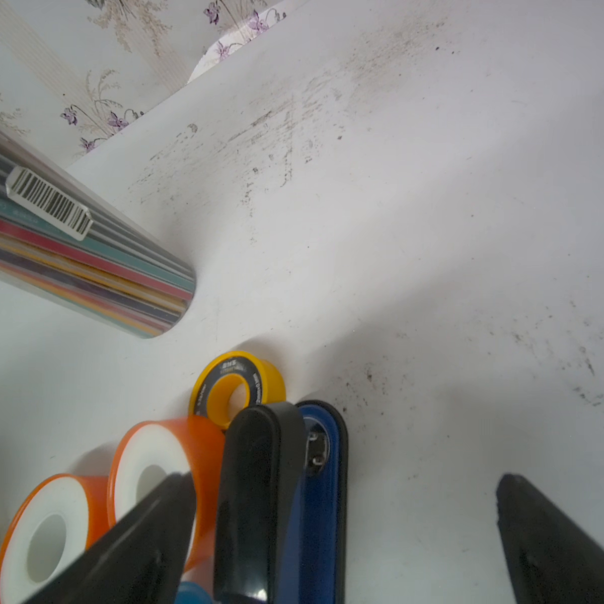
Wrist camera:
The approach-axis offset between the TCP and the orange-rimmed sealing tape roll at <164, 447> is 2.3 inches.
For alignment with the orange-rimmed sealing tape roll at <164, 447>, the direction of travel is left.
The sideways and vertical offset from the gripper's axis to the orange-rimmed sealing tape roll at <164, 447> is 3.5 inches to the left and 2.0 inches down.
